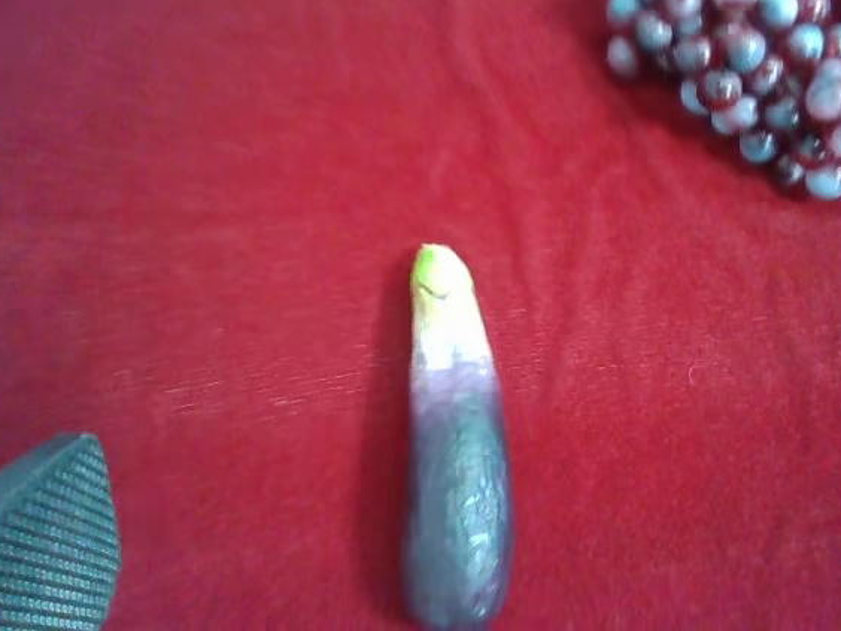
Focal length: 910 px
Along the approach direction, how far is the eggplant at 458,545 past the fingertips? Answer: Roughly 16.8 centimeters ahead of the tips.
